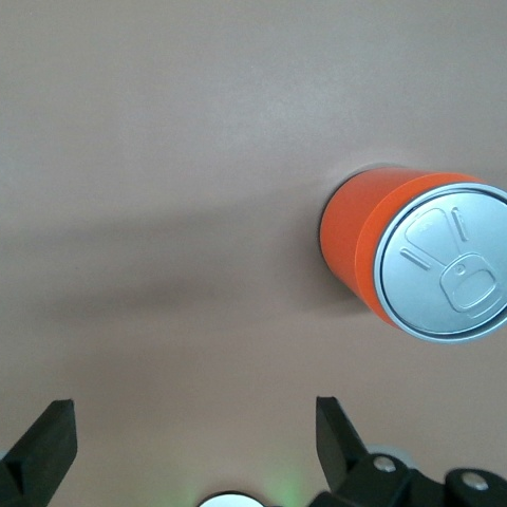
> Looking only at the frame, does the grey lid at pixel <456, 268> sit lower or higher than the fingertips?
In the frame, the grey lid at pixel <456, 268> appears higher than the fingertips.
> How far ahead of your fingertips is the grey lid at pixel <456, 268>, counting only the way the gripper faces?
Estimated 23.6 centimetres.
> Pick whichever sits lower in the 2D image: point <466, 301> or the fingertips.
The fingertips are lower in the 2D image.
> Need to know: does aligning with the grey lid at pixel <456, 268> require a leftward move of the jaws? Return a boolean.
false
